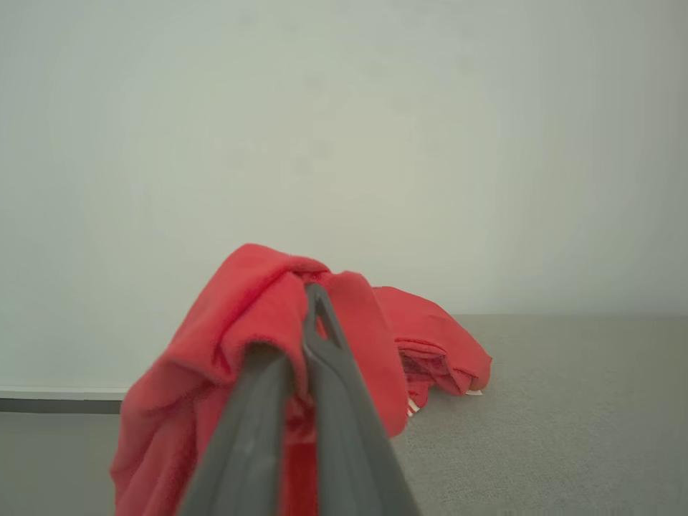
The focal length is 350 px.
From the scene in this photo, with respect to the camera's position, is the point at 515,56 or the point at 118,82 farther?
the point at 515,56

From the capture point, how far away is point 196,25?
1.778 feet

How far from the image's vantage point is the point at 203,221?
631 millimetres

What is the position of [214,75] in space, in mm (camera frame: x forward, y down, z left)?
(568, -298, 211)

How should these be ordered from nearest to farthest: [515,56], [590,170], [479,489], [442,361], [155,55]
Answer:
[479,489]
[442,361]
[155,55]
[515,56]
[590,170]

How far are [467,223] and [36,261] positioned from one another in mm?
836

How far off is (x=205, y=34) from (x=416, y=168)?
416 millimetres

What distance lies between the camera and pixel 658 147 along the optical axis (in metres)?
0.723

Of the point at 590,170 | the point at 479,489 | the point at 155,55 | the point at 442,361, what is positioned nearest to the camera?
the point at 479,489

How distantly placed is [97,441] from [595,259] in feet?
3.683

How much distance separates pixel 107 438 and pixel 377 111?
2.717ft

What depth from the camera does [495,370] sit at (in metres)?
0.441

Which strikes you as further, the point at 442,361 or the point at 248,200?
the point at 248,200

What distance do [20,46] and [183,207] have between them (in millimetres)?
349

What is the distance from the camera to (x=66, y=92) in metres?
0.536

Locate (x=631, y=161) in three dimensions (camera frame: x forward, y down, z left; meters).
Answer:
(0.720, -0.189, -0.564)

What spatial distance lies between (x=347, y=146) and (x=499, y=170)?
0.294 m

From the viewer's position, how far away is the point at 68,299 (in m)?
0.627

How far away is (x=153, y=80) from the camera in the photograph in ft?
1.818

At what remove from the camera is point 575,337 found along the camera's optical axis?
547 millimetres

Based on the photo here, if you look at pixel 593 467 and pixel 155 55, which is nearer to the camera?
pixel 593 467

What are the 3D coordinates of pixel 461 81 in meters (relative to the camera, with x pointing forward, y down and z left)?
(0.629, -0.301, -0.201)

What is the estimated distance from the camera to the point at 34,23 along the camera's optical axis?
49.9 centimetres
